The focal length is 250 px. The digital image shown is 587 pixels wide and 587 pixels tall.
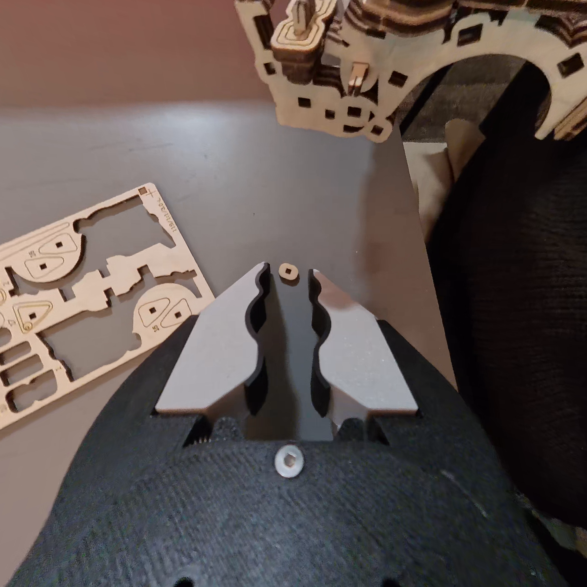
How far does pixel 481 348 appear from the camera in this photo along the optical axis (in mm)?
172

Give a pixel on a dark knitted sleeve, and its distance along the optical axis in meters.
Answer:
(514, 317), 0.158 meters

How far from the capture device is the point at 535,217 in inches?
6.11

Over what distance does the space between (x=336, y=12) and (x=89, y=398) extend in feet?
0.625

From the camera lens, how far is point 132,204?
15.1 centimetres

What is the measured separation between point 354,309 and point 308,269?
0.207 ft

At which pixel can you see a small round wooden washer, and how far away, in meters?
(288, 274), 0.154 meters

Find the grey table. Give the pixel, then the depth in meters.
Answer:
(197,152), 0.159 meters

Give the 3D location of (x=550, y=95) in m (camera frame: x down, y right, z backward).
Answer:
(-0.050, 0.065, -0.062)

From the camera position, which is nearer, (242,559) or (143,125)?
(242,559)

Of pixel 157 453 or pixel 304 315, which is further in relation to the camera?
pixel 304 315

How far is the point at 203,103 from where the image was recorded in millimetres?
164

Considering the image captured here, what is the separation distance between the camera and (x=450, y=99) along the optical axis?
3.433ft

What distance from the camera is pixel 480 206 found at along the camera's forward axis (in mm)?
181

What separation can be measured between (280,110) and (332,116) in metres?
0.018

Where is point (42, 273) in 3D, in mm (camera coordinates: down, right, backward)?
(-11, -141, -138)

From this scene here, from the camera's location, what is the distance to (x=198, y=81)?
0.166 m

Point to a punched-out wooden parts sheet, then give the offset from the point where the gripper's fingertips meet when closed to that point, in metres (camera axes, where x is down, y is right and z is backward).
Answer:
[95,286], offset (0.010, -0.113, 0.012)

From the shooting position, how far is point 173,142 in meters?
0.159

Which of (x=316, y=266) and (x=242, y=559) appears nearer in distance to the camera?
(x=242, y=559)
